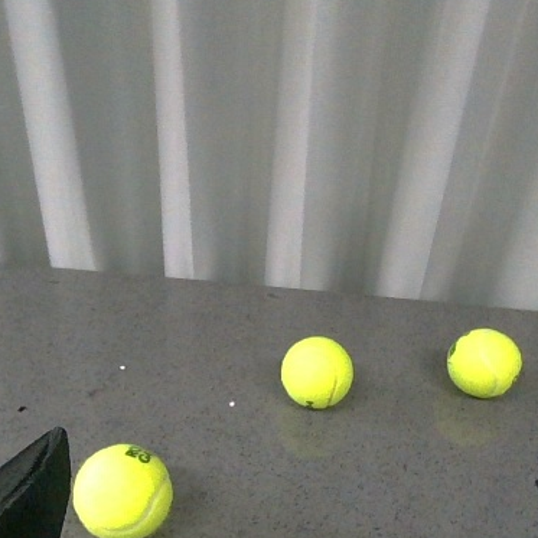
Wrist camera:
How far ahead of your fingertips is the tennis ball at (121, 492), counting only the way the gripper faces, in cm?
I'd say 19.9 centimeters.
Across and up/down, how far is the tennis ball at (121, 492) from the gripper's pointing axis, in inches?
It's 3.6 inches to the left and 8.4 inches down in the gripper's frame.
